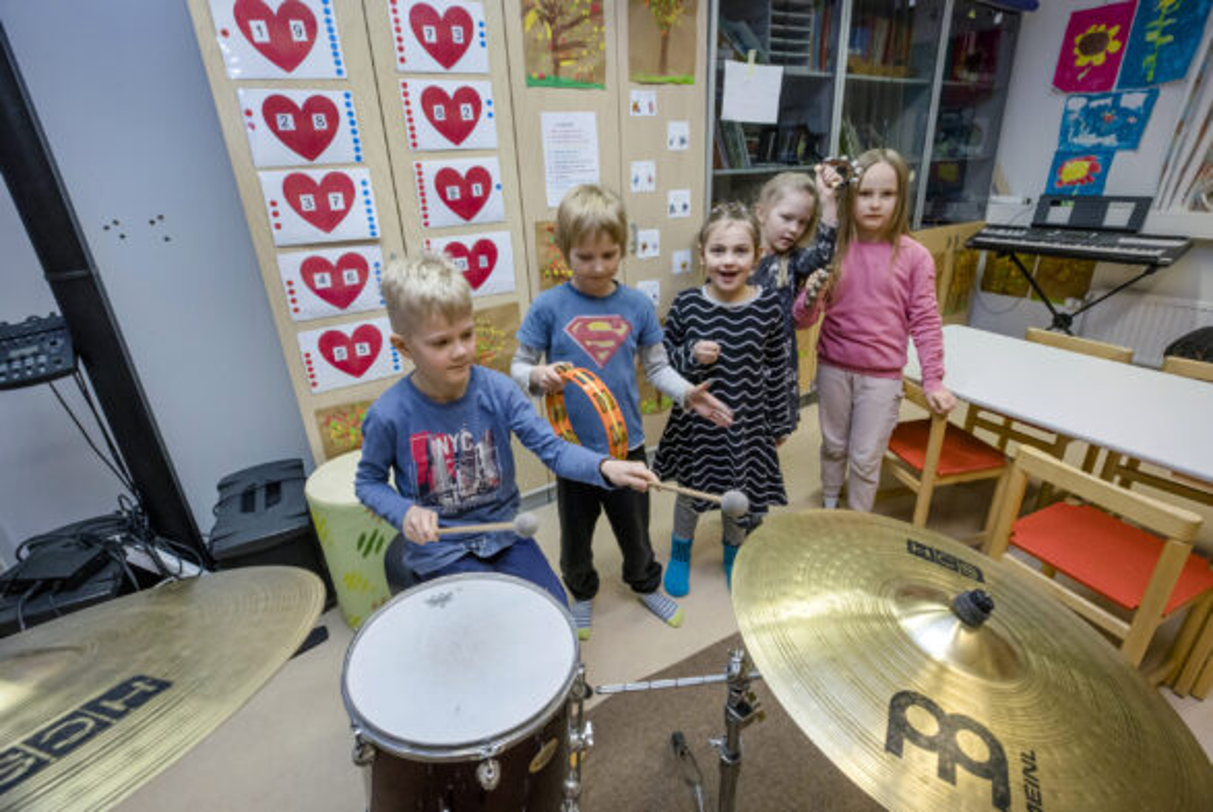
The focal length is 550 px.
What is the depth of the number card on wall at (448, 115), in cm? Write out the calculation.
Edge pixels: (403, 115), (495, 115)
True size ~ 29.4 cm
Size in the image = 495 - 403 = 92 px
Distance = focal length * true size / size in the image = 550 * 29.4 / 92 = 175.8 cm
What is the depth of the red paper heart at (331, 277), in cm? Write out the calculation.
Edge pixels: (300, 277), (369, 277)
True size ~ 21.4 cm
Size in the image = 369 - 300 = 69 px
Distance = focal length * true size / size in the image = 550 * 21.4 / 69 = 170.6 cm
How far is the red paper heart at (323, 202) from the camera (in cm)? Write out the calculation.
Edge pixels: (282, 192), (355, 192)
True size ~ 21.7 cm
Size in the image = 355 - 282 = 73 px
Distance = focal length * true size / size in the image = 550 * 21.7 / 73 = 163.5 cm
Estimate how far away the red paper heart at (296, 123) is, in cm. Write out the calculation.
Edge pixels: (261, 113), (339, 113)
True size ~ 21.9 cm
Size in the image = 339 - 261 = 78 px
Distance = focal length * true size / size in the image = 550 * 21.9 / 78 = 154.4 cm
